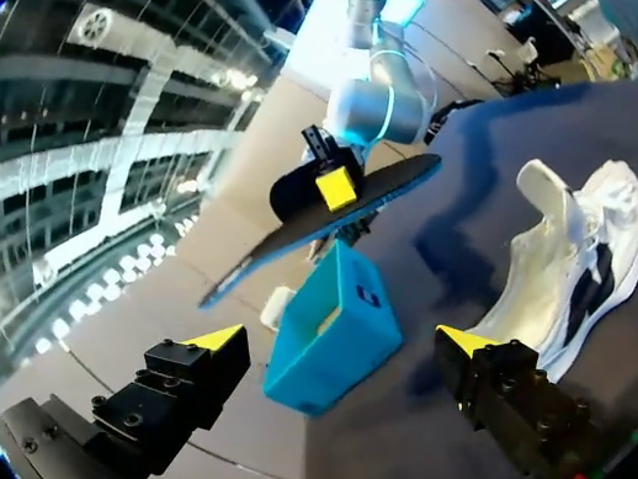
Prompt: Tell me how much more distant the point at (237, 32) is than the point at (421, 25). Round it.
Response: 227 centimeters

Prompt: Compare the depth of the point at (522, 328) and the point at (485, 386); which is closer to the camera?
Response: the point at (485, 386)

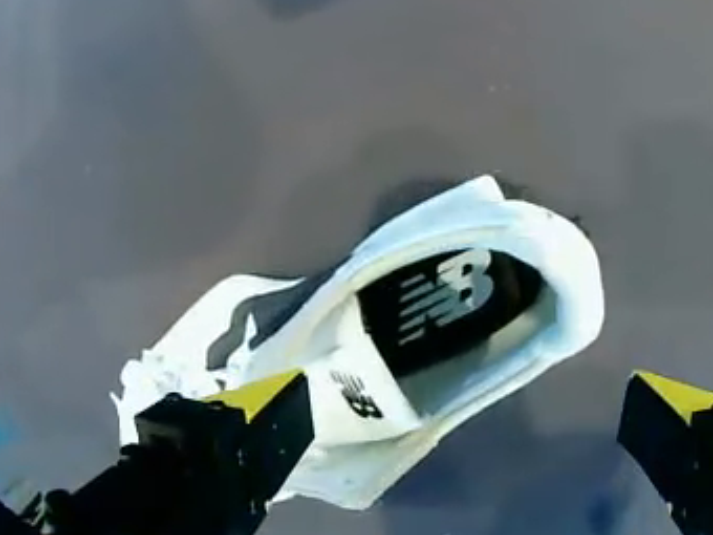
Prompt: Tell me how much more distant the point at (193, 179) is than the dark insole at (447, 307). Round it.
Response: 5 centimeters

